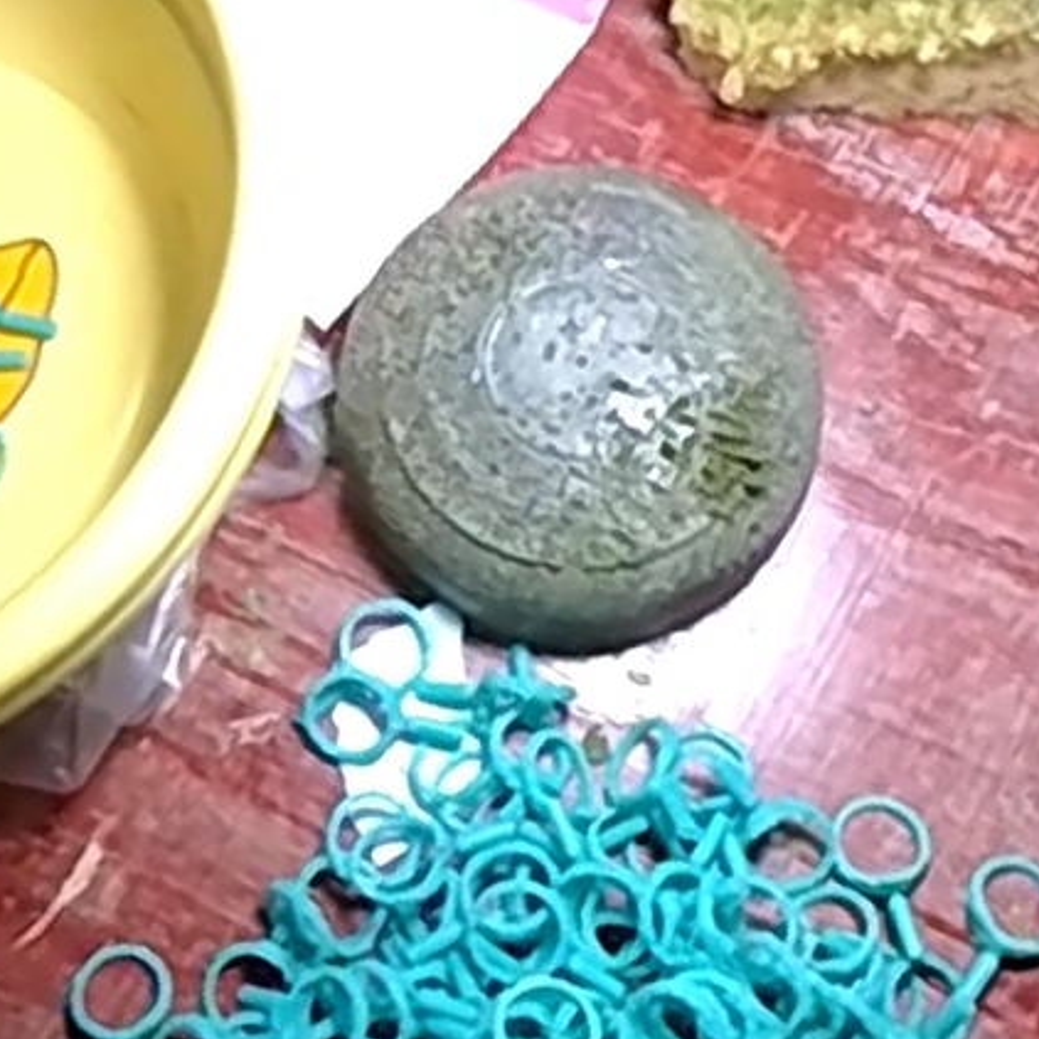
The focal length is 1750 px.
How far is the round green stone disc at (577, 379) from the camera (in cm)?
39.4
